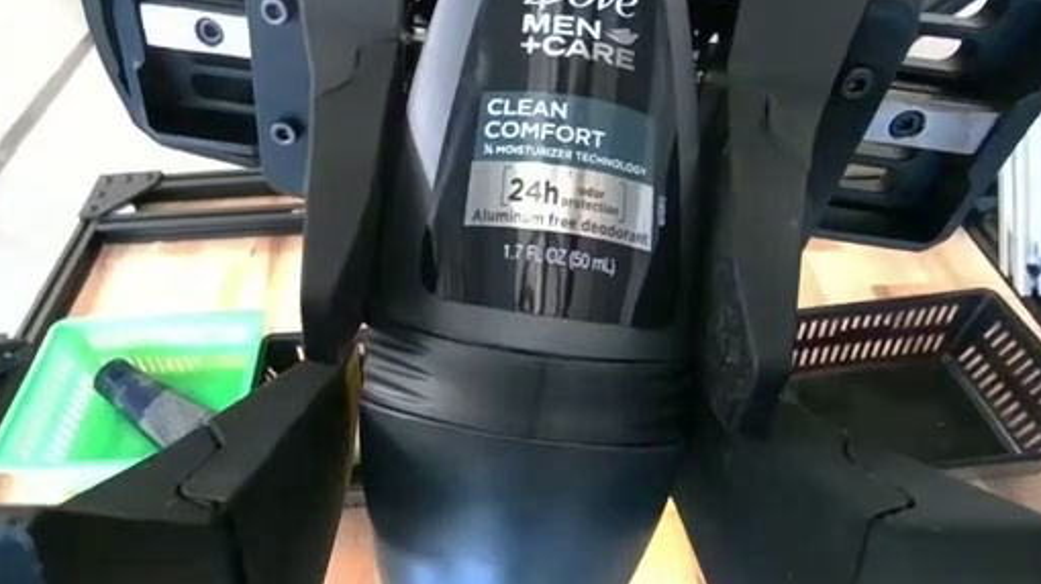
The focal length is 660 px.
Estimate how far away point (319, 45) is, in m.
0.100
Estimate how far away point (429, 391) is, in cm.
8.2
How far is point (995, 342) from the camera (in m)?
0.418
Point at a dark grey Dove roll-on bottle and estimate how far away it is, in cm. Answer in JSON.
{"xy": [558, 123], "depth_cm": 8.2}
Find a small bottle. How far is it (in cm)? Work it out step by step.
Pixel: (154, 405)
Edges: (136, 427), (161, 383)
Apparent span = √((161 - 136)² + (427 - 383)²) = 51 px
Real span ≈ 3.2 cm
Depth = focal length · real span / apparent span = 660 · 3.2 / 51 = 41.4 cm
